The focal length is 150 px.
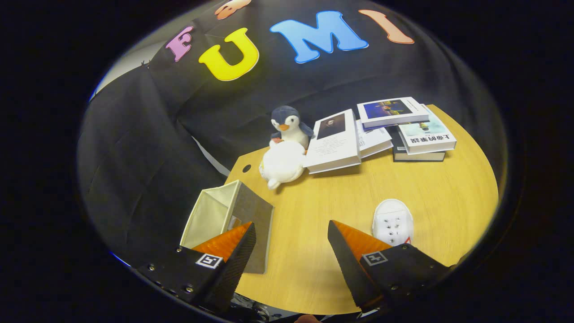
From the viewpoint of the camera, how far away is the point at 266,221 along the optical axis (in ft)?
1.298

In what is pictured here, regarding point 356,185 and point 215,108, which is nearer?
point 356,185

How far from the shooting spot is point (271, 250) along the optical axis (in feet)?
1.116

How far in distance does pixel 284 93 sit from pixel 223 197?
569mm

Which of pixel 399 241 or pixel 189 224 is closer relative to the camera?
pixel 399 241

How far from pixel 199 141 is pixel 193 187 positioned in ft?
1.256

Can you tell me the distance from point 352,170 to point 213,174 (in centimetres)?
98.8

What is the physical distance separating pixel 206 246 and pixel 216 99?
838mm

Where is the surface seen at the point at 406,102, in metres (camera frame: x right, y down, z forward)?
(0.412, -0.265, 0.351)

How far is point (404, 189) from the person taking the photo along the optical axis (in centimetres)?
27.6

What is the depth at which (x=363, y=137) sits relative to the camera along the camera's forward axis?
0.398 meters

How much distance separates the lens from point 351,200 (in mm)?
340

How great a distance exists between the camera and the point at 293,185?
0.485 meters

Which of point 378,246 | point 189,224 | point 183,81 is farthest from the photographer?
point 183,81

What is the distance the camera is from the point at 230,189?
38.5 centimetres

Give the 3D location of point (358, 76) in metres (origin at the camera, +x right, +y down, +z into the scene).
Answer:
(0.286, -0.444, 0.459)

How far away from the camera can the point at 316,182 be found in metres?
0.443

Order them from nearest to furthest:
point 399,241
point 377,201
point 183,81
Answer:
point 399,241 → point 377,201 → point 183,81

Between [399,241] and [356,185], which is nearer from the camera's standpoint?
[399,241]

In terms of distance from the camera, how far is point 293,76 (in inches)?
20.88

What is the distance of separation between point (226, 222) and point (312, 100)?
639 millimetres

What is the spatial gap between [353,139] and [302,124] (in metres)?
0.213

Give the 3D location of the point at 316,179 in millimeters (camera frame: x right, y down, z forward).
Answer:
(79, 43, 453)
